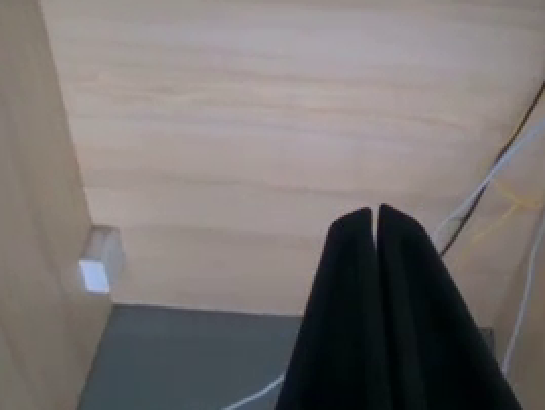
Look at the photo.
distance from camera to the point at (167,13):
35.8 inches
viewer distance to the point at (88,88):
39.2 inches
the point at (489,220) depth from viewpoint:
42.9 inches
the point at (511,173) depth estimate:
40.2 inches
camera proximity the point at (110,240) vs the point at (533,80):
the point at (533,80)
the point at (221,256) z distance from camera:
47.5 inches
true distance the point at (533,80) to the point at (110,240):
28.2 inches
